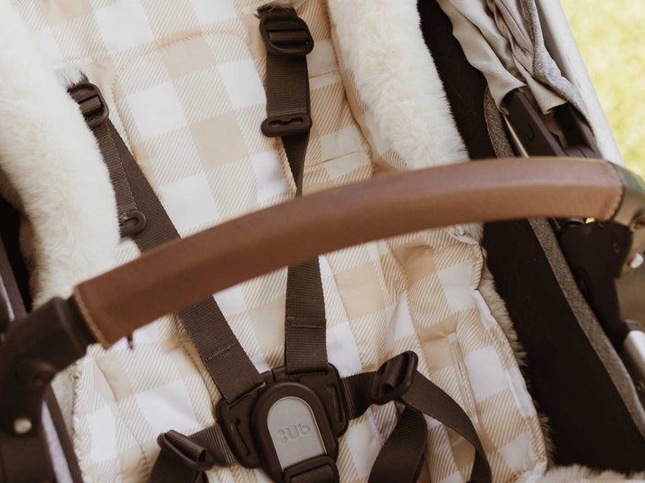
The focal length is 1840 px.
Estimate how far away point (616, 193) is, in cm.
99.3
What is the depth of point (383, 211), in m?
0.939
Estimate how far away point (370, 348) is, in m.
1.276
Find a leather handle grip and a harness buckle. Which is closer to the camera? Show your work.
Leather handle grip: pixel (349, 228), depth ≈ 93.7 cm
Harness buckle: pixel (291, 430), depth ≈ 122.6 cm
Comparison: 93.7 < 122.6
Answer: leather handle grip
